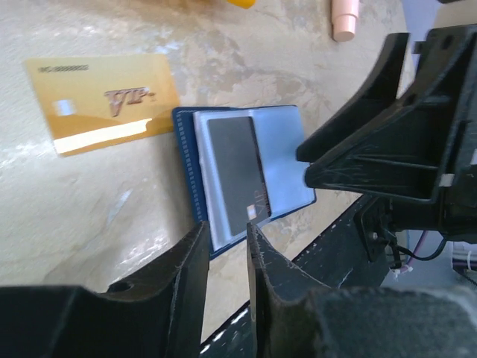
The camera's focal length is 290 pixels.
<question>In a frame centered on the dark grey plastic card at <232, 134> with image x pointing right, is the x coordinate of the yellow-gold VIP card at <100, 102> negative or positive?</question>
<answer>negative</answer>
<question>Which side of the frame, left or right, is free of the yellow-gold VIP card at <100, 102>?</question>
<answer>right</answer>
